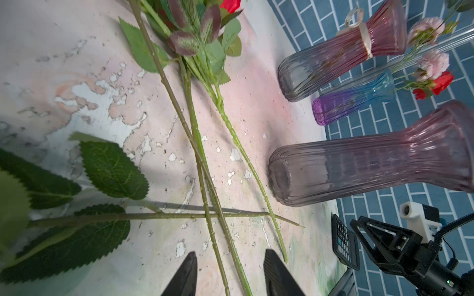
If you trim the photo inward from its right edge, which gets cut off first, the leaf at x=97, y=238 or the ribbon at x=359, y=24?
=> The ribbon
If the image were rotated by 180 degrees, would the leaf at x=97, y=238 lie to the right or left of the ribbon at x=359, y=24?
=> Right
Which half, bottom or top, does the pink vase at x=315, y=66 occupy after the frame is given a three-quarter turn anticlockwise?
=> Bottom
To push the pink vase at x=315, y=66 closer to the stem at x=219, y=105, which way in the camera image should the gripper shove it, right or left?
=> Left
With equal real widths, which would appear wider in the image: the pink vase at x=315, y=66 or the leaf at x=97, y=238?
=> The leaf
